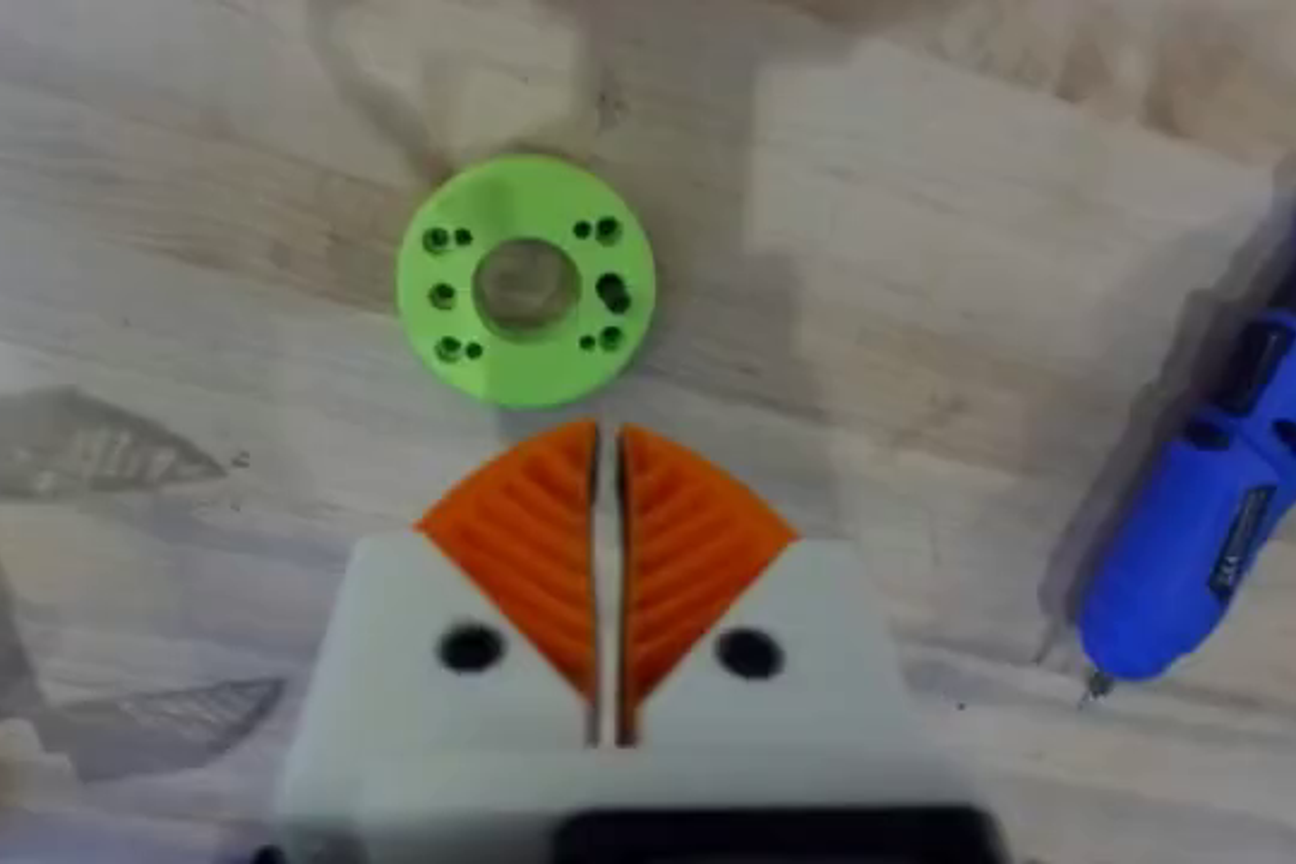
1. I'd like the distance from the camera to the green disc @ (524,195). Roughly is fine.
About 29 centimeters.
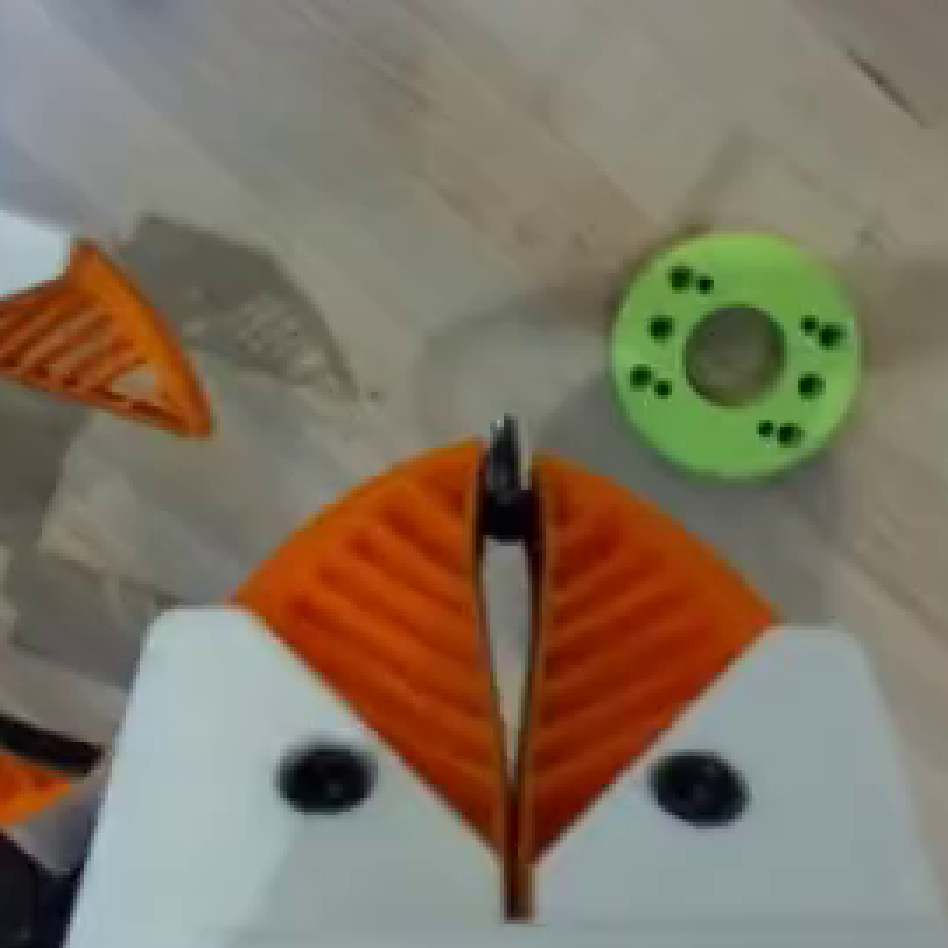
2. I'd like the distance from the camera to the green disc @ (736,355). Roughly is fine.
About 48 centimeters.
